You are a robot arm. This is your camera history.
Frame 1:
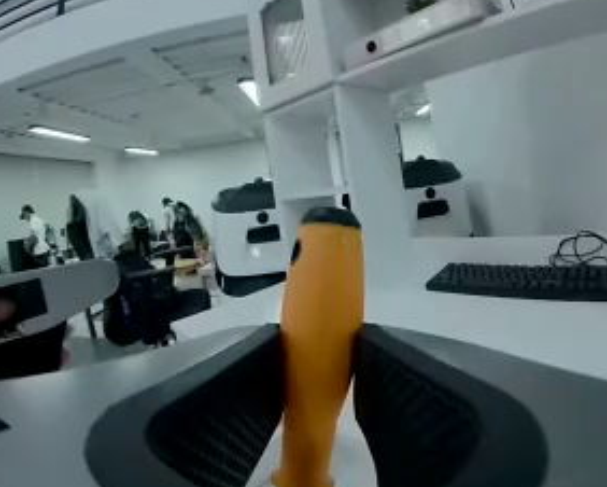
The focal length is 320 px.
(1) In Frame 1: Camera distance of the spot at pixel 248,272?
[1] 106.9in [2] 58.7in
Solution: [2]
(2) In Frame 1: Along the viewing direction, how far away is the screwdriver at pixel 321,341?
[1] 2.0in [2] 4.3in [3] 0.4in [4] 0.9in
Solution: [2]
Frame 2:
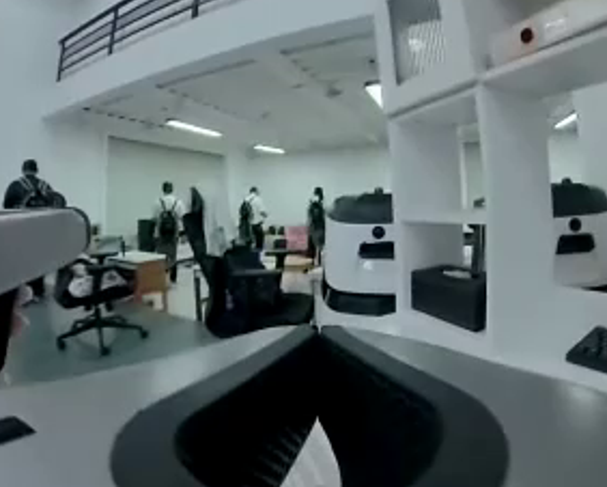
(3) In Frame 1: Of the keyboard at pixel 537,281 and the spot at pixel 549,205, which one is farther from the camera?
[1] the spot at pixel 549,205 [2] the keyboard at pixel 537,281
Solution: [1]
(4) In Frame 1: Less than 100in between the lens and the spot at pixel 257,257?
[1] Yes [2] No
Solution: [1]
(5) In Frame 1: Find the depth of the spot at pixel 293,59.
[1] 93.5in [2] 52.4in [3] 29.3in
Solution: [3]
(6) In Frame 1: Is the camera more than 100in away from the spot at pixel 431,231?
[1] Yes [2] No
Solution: [2]
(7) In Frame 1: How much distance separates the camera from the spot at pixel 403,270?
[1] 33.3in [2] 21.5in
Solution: [1]
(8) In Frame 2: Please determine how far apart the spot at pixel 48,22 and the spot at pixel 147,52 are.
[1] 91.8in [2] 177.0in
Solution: [1]
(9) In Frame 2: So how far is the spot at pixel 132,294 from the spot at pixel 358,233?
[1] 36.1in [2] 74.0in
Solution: [2]
